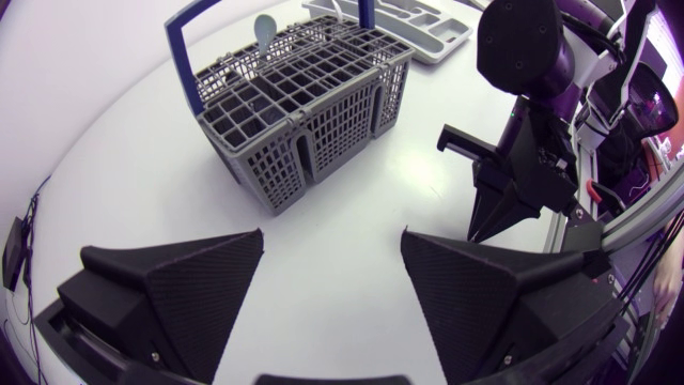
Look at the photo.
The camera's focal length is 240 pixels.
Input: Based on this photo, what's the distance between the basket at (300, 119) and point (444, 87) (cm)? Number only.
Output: 31.9
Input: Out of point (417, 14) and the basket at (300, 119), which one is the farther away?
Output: point (417, 14)
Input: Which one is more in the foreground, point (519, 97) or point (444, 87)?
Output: point (519, 97)
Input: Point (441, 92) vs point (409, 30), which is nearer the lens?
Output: point (441, 92)
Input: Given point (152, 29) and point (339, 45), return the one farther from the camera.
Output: point (152, 29)
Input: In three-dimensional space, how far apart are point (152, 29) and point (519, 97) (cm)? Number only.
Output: 74.8
